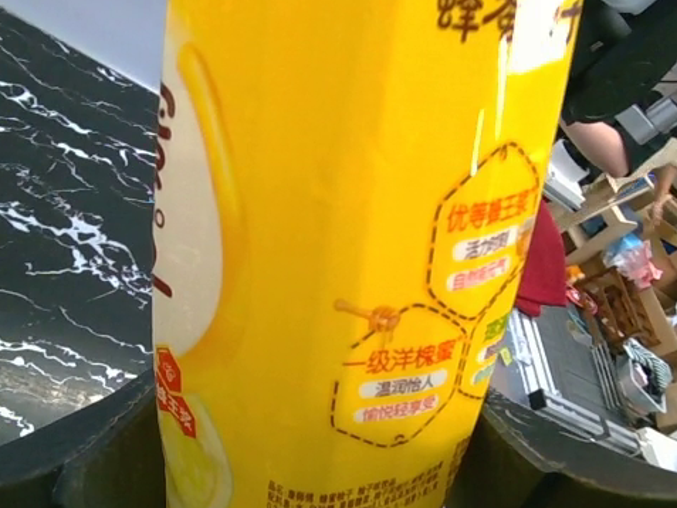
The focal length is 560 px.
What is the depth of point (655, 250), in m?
3.52
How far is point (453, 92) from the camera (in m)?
0.06
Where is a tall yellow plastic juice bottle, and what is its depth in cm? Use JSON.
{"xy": [359, 107], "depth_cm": 6.2}
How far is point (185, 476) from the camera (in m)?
0.09
